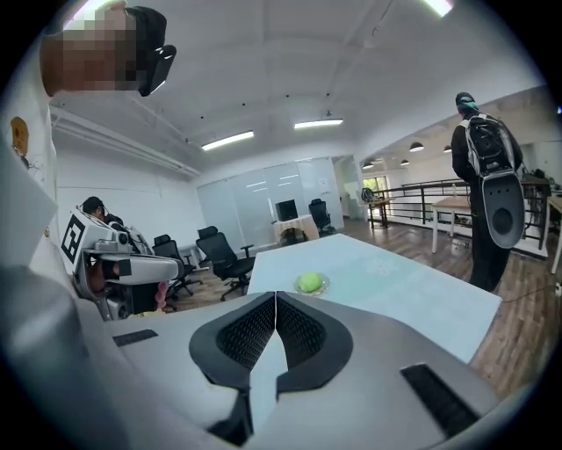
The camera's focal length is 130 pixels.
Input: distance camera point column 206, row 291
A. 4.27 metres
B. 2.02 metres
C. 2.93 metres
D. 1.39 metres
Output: B
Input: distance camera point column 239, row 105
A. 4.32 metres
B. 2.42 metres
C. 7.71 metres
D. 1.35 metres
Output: B
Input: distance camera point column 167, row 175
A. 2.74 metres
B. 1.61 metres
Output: A
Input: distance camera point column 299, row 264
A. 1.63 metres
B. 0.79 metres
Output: B
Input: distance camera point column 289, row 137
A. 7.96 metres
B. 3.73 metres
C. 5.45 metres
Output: B
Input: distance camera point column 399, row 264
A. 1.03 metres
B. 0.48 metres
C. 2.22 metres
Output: B
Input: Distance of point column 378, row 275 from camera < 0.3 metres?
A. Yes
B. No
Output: B
